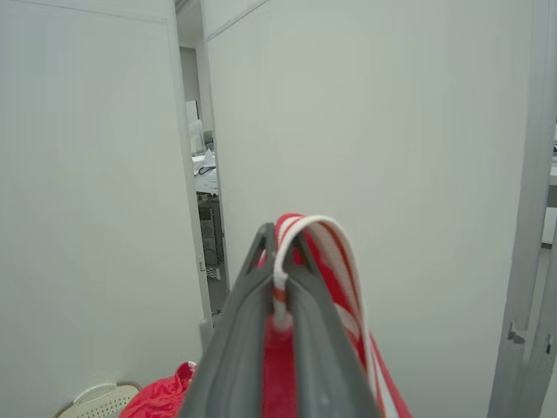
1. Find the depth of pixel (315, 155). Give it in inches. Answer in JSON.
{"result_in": 24.9}
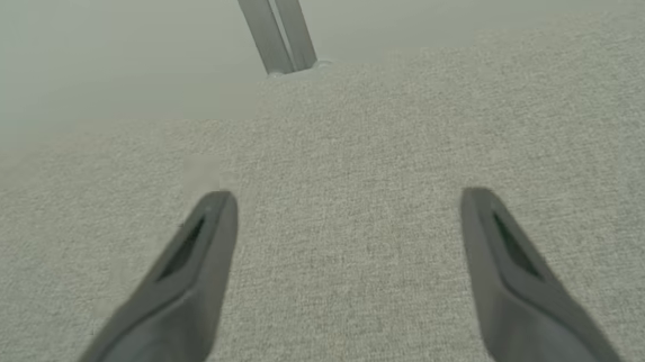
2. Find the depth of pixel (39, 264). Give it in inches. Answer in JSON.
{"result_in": 12.9}
